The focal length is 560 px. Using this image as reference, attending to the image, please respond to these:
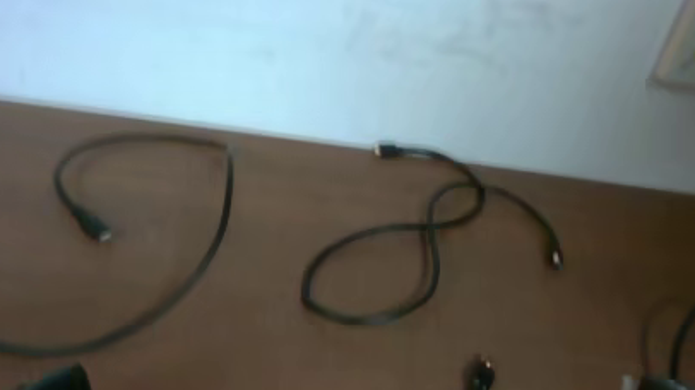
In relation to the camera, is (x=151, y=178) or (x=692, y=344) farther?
(x=151, y=178)

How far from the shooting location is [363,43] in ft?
1.925

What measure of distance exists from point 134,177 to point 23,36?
0.683 ft

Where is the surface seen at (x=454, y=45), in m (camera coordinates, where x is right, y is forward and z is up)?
(0.114, 0.584, 0.158)

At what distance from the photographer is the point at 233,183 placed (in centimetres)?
56.2

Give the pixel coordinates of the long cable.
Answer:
(226, 212)

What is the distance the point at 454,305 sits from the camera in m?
0.460

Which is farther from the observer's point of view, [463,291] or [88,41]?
[88,41]

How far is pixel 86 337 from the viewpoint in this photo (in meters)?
0.388

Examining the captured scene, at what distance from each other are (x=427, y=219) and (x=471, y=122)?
15.2 cm

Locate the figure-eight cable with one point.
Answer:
(423, 228)

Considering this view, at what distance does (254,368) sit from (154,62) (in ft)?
1.223

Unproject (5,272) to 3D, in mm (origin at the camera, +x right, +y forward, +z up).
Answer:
(-257, 425, -59)

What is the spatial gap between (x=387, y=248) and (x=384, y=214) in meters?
0.052

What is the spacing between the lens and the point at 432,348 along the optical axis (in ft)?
1.377

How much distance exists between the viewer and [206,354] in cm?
38.8

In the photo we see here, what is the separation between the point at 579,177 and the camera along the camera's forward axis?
2.192 feet

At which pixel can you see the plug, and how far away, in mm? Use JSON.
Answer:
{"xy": [480, 375], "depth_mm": 396}

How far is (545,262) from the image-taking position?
0.524 m

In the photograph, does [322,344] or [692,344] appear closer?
[322,344]
